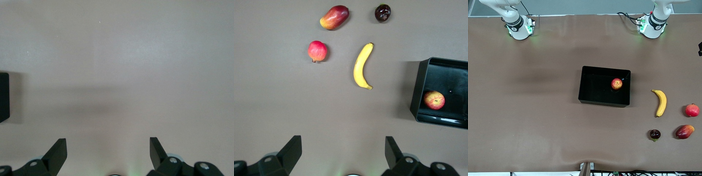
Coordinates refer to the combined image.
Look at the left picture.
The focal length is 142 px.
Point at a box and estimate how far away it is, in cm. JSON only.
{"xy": [3, 97], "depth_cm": 62.2}
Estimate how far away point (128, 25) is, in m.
0.60
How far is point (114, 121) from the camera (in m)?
0.67
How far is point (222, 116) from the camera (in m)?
0.65
